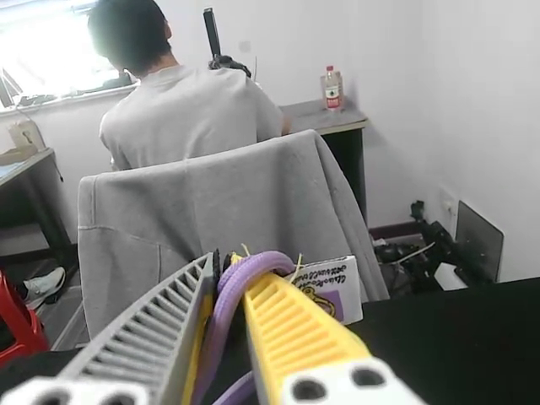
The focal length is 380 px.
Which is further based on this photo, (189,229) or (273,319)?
(189,229)

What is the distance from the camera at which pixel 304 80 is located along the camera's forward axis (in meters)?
2.038

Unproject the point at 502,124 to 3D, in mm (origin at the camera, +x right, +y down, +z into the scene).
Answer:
(790, -239, 1242)

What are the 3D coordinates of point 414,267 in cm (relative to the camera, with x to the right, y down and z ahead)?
(73.0, 32.5, 179.6)

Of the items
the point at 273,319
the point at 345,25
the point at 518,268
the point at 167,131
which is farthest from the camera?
the point at 345,25

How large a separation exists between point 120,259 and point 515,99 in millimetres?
1197

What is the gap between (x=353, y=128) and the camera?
1.765 meters

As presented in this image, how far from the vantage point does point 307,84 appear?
2.044 metres

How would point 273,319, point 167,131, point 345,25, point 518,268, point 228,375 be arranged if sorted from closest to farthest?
point 273,319 → point 228,375 → point 167,131 → point 518,268 → point 345,25

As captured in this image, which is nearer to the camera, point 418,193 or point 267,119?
point 267,119

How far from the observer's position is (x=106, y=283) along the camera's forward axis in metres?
0.727

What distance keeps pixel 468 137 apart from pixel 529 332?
1.115m

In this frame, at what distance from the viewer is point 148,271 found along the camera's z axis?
738 millimetres

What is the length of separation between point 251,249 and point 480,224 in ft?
3.864

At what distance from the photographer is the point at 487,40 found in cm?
122.9

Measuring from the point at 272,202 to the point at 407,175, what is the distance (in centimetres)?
148.2

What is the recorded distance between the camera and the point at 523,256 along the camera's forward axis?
126.7cm

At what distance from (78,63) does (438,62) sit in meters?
1.845

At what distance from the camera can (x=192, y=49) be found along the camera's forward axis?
2.006 m

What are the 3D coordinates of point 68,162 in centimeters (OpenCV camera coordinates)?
(-114.7, -21.4, 230.4)

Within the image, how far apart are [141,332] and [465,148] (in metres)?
1.668

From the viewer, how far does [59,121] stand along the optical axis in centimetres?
223.4

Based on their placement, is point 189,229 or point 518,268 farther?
point 518,268
